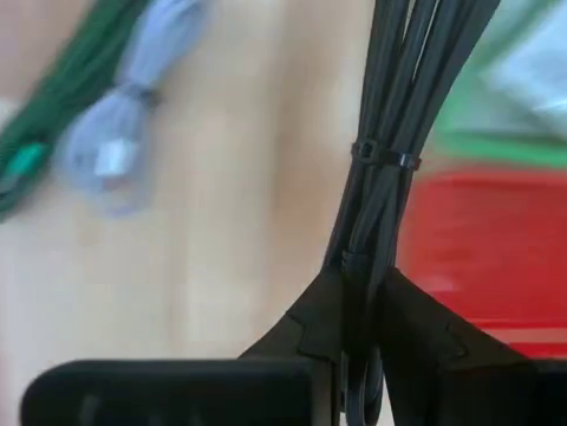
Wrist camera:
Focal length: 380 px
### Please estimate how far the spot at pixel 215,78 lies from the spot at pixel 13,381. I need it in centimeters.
Close to 19.3 cm.

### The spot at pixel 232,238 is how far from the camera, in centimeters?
21.0 cm.

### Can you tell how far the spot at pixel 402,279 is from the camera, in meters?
Close to 0.091 m.

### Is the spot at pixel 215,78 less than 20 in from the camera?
Yes.

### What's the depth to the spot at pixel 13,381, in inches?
The depth is 8.6 in.

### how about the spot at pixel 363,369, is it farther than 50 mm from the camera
Yes.

